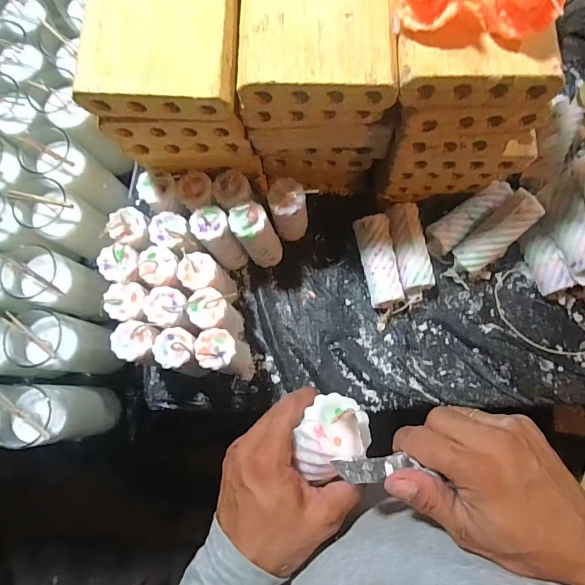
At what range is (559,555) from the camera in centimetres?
23.5

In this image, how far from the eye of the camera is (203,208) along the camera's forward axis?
23.08 inches

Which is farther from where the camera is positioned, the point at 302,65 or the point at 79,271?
the point at 79,271

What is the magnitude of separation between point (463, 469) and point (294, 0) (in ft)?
1.502

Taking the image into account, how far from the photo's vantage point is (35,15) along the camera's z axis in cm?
67.0

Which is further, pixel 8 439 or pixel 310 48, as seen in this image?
pixel 8 439

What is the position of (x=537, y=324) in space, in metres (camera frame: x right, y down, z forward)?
(0.386, 0.050, 0.621)

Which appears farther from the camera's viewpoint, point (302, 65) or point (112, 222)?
point (112, 222)

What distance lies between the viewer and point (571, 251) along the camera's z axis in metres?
0.565

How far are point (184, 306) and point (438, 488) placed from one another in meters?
0.389

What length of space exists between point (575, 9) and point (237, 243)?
1.790 metres

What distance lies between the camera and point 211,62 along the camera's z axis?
0.455 meters

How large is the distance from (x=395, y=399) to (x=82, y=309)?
1.546 feet

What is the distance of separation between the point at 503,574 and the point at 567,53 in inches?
78.25

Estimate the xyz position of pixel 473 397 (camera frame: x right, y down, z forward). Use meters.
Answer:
(0.275, 0.160, 0.602)

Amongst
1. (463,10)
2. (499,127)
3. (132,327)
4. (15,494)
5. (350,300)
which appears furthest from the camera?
(15,494)

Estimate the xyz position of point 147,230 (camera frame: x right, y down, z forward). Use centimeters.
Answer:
(-19.8, -8.5, 59.0)

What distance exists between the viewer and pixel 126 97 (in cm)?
44.9

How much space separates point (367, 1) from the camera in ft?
1.400

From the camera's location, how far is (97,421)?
58.0 cm

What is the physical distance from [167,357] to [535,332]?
1.792ft

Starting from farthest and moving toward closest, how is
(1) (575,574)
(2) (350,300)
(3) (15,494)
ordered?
(3) (15,494), (2) (350,300), (1) (575,574)

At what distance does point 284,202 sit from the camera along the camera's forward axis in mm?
575
